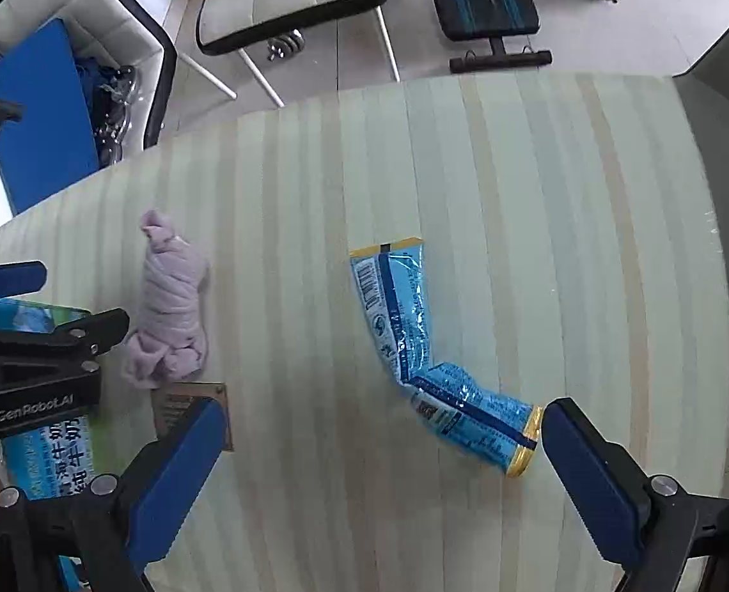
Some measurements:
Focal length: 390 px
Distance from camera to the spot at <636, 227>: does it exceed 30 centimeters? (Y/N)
N
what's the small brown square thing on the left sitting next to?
It's right next to the bottom end of the twisted purple cloth.
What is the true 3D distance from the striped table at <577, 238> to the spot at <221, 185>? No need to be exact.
My estimate is 23 centimeters.
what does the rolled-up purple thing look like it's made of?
It looks like soft fabric.
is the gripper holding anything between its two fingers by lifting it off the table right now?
No, nothing's lifted.
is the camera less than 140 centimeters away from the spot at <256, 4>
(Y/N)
Y
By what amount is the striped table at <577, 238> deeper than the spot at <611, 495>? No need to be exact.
The striped table at <577, 238> is farther by 13 centimeters.
